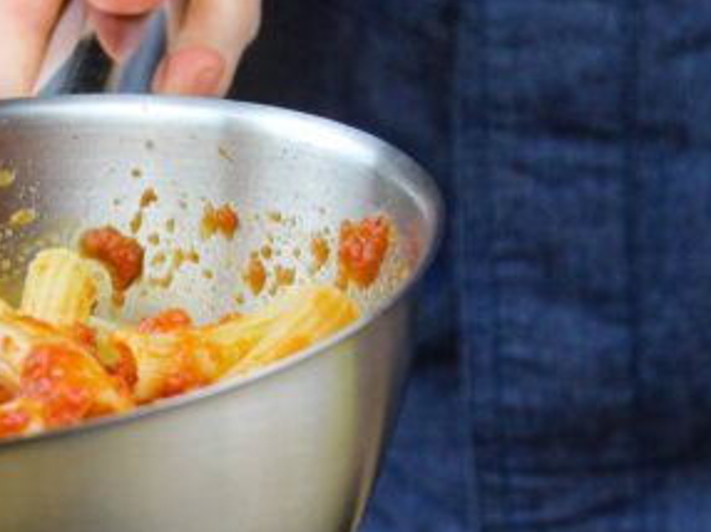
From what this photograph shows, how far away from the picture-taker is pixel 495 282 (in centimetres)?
95

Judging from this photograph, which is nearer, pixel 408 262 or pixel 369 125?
pixel 408 262

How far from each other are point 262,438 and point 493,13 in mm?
450

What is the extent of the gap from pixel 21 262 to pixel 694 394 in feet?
1.16

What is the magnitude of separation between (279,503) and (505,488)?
1.53 ft

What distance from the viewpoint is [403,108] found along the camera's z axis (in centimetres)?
96

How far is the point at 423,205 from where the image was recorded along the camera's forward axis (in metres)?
0.56

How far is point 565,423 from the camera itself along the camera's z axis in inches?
37.4

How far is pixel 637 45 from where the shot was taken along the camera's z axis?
902mm

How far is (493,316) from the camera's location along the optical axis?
952mm

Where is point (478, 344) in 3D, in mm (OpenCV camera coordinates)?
(49, 31, 955)

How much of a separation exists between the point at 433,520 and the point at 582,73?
205 mm

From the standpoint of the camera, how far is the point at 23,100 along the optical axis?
2.13 feet

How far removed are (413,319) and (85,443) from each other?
105mm

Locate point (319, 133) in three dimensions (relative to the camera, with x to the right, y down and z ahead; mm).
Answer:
(-9, -34, 614)

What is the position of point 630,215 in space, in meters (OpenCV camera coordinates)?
(0.11, -0.02, 0.93)

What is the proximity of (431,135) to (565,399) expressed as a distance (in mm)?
117

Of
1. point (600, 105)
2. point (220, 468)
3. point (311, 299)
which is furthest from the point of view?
point (600, 105)

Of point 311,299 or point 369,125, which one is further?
point 369,125

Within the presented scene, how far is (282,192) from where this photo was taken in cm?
63

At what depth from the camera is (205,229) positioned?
653 millimetres

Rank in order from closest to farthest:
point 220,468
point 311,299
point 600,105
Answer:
1. point 220,468
2. point 311,299
3. point 600,105

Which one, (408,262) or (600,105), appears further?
(600,105)
